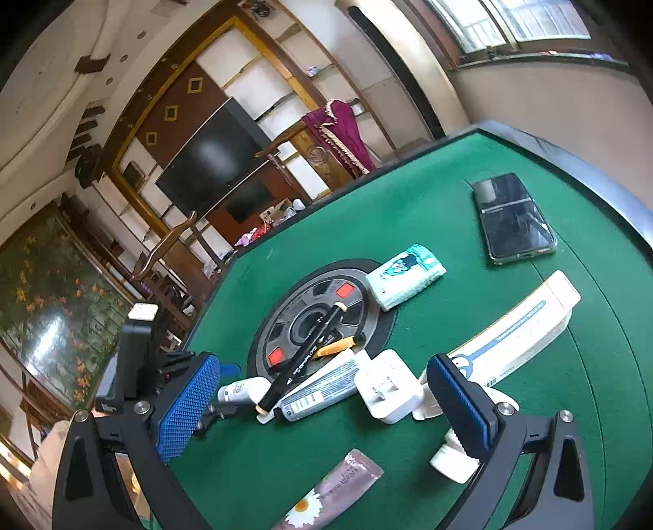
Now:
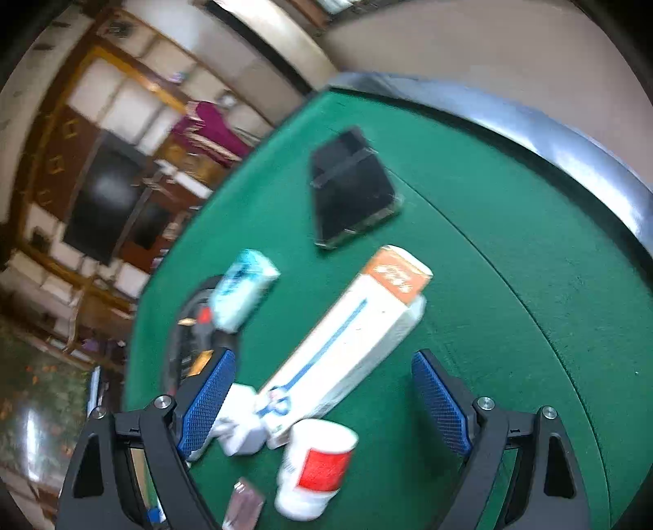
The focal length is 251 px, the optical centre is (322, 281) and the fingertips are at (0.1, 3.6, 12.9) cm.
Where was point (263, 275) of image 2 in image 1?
[436, 269]
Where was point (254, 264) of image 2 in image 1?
[429, 257]
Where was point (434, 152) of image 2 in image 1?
[577, 215]
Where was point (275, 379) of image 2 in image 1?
[460, 350]
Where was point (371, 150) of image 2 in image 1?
[530, 197]
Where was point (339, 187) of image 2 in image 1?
[506, 218]
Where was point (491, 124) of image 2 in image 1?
[620, 210]
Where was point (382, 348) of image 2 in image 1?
[542, 343]
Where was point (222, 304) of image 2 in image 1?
[387, 283]
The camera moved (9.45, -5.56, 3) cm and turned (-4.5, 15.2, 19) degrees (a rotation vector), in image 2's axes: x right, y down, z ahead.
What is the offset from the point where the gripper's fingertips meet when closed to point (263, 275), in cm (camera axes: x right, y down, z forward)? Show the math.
Same point in image 1: (436, 269)
Lens distortion: too large to triangulate
Estimated depth ≈ 22.8 cm
Right of the camera ≈ -5.5 cm
Down from the camera ≈ -0.6 cm
Offset = (right, down, depth) − fingertips = (-5.5, -0.6, 22.8) − (0.1, 3.6, 12.9) = (-5.6, -4.2, 9.9) cm
Is that point where the fingertips would close? no
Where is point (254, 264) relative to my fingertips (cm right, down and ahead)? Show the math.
Same point in image 1: (429, 257)
Lens distortion: too large to triangulate
Estimated depth ≈ 24.8 cm
Right of the camera ≈ -7.0 cm
Down from the camera ≈ -1.8 cm
Offset = (right, down, depth) − fingertips = (-7.0, -1.8, 24.8) − (0.1, 3.6, 12.9) = (-7.1, -5.4, 11.9) cm
Is that point where the fingertips would close? no
